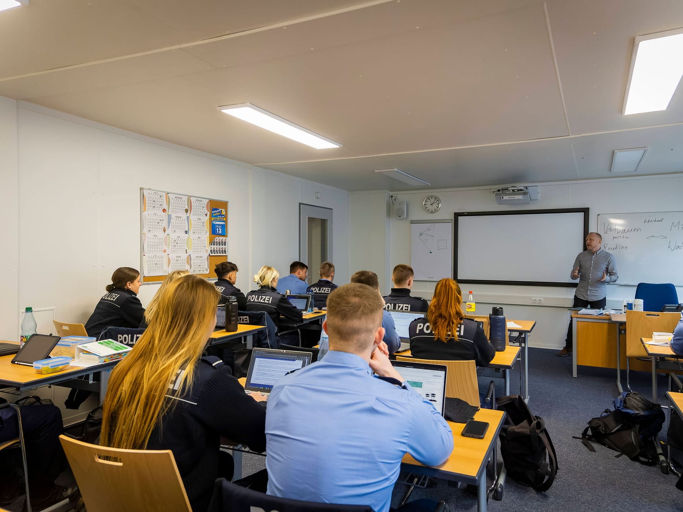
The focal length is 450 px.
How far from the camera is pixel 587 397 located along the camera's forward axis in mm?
4473

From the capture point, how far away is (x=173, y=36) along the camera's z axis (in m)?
2.40

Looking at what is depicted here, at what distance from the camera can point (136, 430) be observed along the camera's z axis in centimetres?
143

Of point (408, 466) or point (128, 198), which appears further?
point (128, 198)

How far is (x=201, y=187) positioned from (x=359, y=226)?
357 cm

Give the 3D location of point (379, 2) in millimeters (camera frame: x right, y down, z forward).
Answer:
(175, -1145, 2012)

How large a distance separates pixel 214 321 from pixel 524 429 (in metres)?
2.16

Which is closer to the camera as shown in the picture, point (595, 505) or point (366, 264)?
point (595, 505)

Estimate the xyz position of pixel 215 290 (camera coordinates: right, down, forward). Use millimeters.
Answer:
(-472, 130, 1706)

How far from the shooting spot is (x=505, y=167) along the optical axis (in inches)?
233

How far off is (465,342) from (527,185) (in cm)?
493

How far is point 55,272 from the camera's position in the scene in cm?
377

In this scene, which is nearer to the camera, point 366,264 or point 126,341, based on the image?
point 126,341

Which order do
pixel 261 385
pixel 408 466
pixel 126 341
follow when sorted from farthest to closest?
1. pixel 126 341
2. pixel 261 385
3. pixel 408 466

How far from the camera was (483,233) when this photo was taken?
24.5 ft

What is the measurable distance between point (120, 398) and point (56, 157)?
3.08 metres

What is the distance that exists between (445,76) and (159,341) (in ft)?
7.81

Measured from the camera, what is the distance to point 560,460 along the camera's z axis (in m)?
3.11

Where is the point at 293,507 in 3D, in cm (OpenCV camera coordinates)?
(-11, 59, 105)

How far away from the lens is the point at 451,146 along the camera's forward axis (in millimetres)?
4779

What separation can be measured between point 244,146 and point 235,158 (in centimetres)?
69

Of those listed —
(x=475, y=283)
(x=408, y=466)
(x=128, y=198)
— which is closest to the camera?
(x=408, y=466)

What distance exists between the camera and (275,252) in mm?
6359
